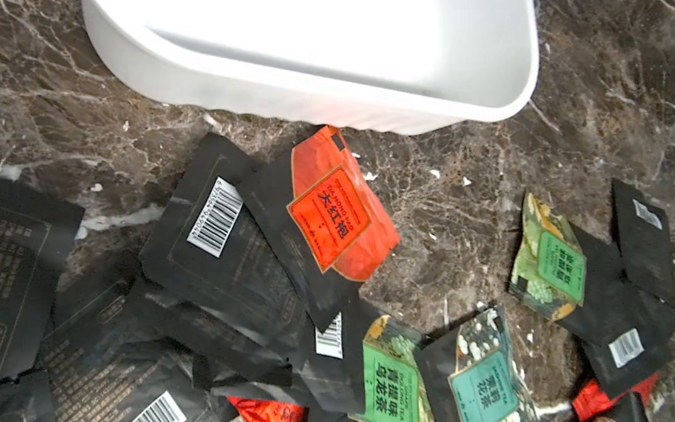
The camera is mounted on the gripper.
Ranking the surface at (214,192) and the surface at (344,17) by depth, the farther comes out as the surface at (344,17).
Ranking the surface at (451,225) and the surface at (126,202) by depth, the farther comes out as the surface at (451,225).
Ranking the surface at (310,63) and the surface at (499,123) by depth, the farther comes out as the surface at (499,123).
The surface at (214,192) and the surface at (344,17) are 0.14 metres apart.
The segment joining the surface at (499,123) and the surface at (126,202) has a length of 0.28 metres.
